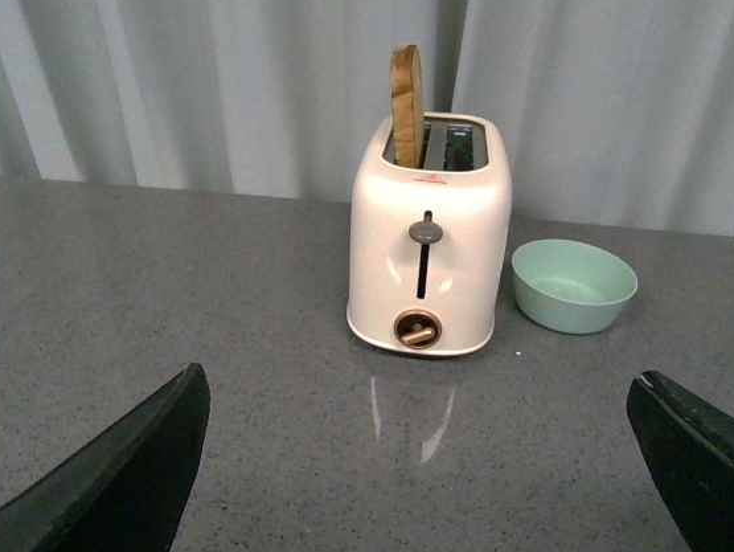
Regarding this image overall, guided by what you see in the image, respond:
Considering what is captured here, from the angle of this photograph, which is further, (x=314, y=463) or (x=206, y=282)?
(x=206, y=282)

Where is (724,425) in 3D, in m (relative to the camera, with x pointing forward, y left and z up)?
(0.080, -0.055, -0.023)

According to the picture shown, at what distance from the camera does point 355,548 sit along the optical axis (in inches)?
12.45

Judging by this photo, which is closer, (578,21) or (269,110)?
(578,21)

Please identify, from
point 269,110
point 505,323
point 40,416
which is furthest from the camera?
point 269,110

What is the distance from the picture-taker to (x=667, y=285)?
0.583 m

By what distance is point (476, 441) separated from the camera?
0.388 meters

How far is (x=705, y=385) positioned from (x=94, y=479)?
0.499 m

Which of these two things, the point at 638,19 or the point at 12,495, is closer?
the point at 12,495

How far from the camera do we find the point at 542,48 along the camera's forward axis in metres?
0.598

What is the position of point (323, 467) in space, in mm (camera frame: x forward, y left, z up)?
(366, 30, -133)

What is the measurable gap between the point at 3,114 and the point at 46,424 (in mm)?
583

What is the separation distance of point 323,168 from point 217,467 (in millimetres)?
464

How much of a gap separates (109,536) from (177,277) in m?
0.532

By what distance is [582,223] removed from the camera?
2.337 feet

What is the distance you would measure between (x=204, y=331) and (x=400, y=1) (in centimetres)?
40.8

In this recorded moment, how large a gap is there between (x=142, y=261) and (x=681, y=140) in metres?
0.655

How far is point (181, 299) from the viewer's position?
53.5 centimetres

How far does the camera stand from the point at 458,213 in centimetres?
37.7

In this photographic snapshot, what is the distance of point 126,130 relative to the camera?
0.722m

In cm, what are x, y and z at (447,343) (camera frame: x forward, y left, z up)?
(43.7, -6.7, -5.6)

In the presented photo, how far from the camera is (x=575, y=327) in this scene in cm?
49.1

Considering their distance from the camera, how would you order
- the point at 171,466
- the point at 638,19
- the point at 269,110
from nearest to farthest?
the point at 171,466 < the point at 638,19 < the point at 269,110
